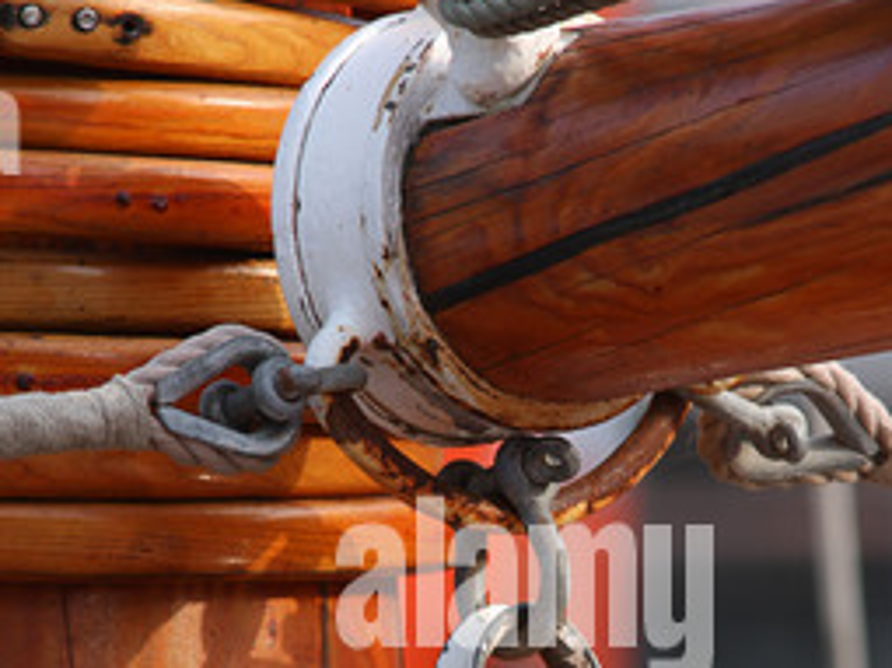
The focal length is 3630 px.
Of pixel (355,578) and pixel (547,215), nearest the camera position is pixel (547,215).
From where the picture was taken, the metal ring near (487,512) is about five feet away.
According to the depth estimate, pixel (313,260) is five feet from the camera.
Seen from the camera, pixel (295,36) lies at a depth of five feet.
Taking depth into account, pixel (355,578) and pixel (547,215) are one foot apart.
